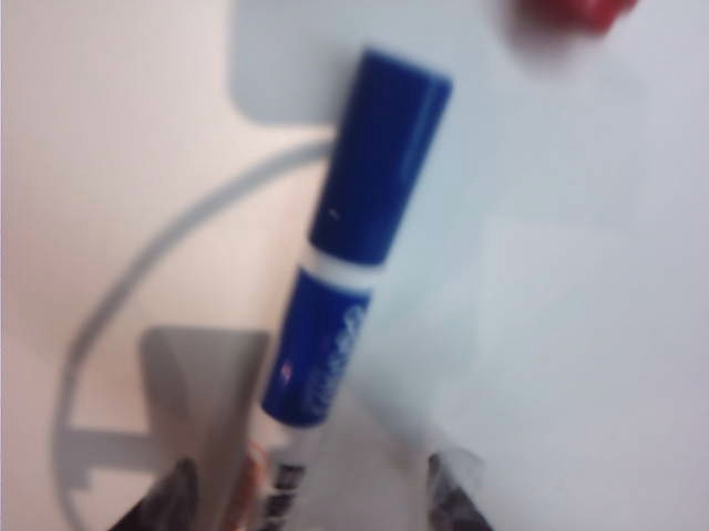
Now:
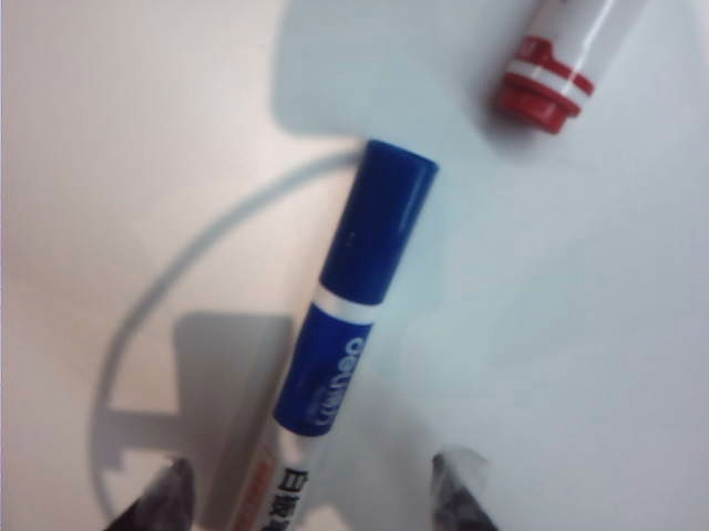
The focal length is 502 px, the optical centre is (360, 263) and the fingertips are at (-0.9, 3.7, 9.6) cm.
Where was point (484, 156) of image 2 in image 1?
[508, 73]
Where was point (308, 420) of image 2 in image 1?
[303, 408]
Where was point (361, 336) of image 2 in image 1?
[360, 305]
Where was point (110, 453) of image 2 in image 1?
[75, 472]
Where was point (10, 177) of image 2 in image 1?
out of view
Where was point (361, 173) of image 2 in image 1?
[356, 95]
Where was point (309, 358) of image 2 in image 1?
[296, 338]
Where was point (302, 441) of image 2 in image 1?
[298, 434]
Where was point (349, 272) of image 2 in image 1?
[345, 226]
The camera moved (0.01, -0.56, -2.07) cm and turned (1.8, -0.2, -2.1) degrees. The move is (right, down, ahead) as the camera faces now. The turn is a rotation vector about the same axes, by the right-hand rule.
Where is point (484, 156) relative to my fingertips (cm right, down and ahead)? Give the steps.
Match in image 1: (508, 73)
Lens distortion: small
Corrected for the turn = (508, 73) rotated by (-1.8, 0.2, 2.1) degrees = (515, 96)
Parallax in y = 96 - 156 = -60 px
Pixels from centre = 96 - 263 = -167 px
Depth = (focal length × move down - pixels from centre × move ahead) / parallax = (502 × (-0.56) - (-167) × (-2.07)) / (-60) = (-281.12 - 345.69) / (-60) = -626.81 / (-60) = 10.4 cm
Right of the camera = (x - centre x) × depth / focal length = (484 - 360) × 10.4 / 502 = 2.6 cm
Down from the camera = (y - centre y) × depth / focal length = (156 - 263) × 10.4 / 502 = -2.2 cm
Offset = (right, down, depth) - fingertips = (2.6, -2.2, 10.4) - (-0.9, 3.7, 9.6) = (3.5, -5.9, 0.8) cm
Between the fingers? no
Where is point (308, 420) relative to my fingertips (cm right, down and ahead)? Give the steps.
Match in image 1: (303, 408)
Lens distortion: small
Corrected for the turn = (303, 408) rotated by (-1.8, 0.2, 2.1) degrees = (299, 423)
Parallax in x = 299 - 308 = -9 px, too small to triangulate
Depth ≈ 11.2 cm
Right of the camera = (x - centre x) × depth / focal length = (308 - 360) × 11.2 / 502 = -1.2 cm
Down from the camera = (y - centre y) × depth / focal length = (420 - 263) × 11.2 / 502 = 3.5 cm
Offset = (right, down, depth) - fingertips = (-1.2, 3.5, 11.2) - (-0.9, 3.7, 9.6) = (-0.3, -0.2, 1.6) cm
Between the fingers? maybe
